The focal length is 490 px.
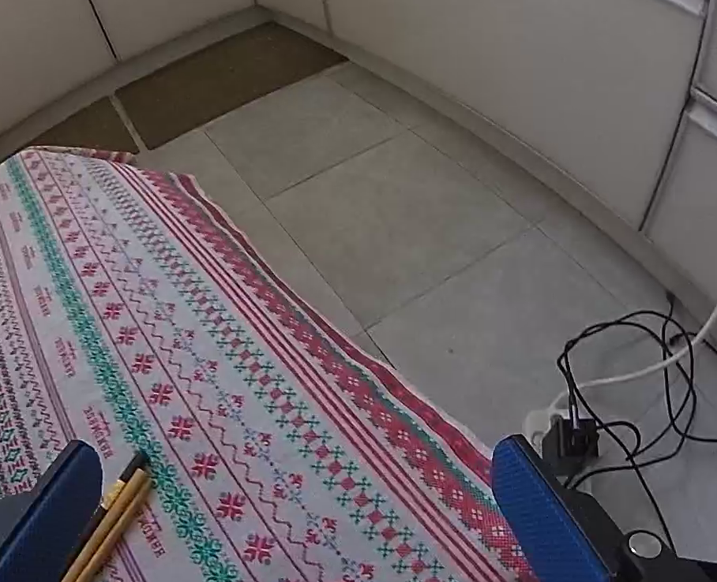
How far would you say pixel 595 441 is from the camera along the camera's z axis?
376 millimetres

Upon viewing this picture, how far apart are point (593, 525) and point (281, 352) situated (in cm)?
22.6

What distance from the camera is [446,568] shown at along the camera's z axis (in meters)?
0.20

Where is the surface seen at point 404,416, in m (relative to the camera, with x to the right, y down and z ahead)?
(0.027, 0.070, 0.266)

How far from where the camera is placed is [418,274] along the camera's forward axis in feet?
2.11

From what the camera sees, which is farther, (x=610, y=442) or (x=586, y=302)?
(x=586, y=302)

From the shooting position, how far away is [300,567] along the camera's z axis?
0.21 meters

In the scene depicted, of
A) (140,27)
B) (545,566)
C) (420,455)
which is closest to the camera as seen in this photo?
(545,566)

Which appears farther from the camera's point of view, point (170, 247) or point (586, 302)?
point (586, 302)

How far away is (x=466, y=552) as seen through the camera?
8.05 inches

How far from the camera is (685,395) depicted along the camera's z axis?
0.49 m

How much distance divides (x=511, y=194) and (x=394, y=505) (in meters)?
0.60

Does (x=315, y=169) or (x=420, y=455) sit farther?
(x=315, y=169)

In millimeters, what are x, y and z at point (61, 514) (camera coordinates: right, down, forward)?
(-58, 45, 76)

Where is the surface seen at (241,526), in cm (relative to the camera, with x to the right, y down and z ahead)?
(-5.8, 12.1, 22.4)

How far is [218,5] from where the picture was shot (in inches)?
42.90

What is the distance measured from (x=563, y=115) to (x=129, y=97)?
102.0cm

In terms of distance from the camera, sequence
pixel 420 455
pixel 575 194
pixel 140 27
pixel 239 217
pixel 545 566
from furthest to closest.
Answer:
pixel 140 27
pixel 239 217
pixel 575 194
pixel 420 455
pixel 545 566

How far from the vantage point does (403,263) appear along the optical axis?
0.66 m

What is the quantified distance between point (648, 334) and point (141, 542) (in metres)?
0.59

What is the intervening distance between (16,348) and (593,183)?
651 millimetres

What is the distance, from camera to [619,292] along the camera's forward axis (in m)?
0.59

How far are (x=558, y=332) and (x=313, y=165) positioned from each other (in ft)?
1.56
